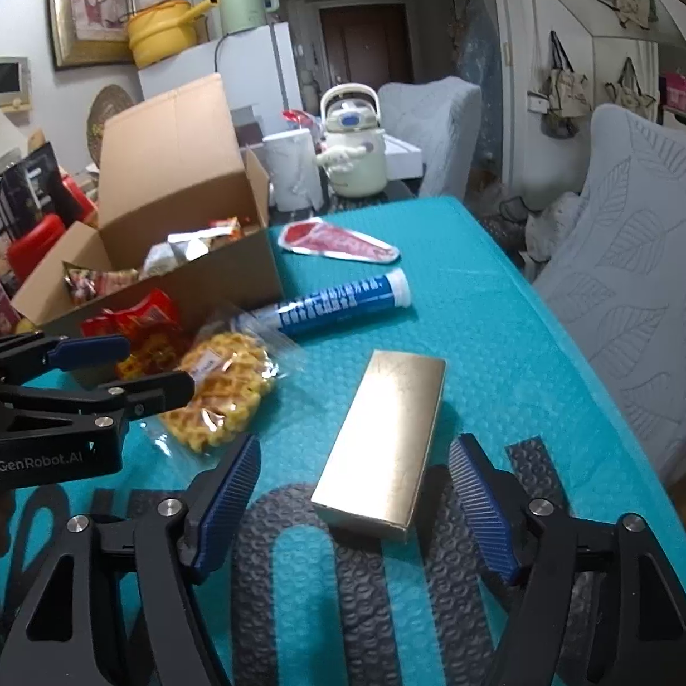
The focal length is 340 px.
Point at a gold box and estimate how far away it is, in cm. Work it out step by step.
Pixel: (385, 443)
Endpoints: (340, 430), (429, 453)
Apparent size = √((429 − 340)² + (453 − 430)²) = 92 px
Real size ≈ 4.4 cm
Distance from the camera = focal length × real size / apparent size = 340 × 4.4 / 92 = 16.3 cm
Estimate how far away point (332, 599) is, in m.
0.132
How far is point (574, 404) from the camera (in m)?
0.185
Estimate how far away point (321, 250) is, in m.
0.368
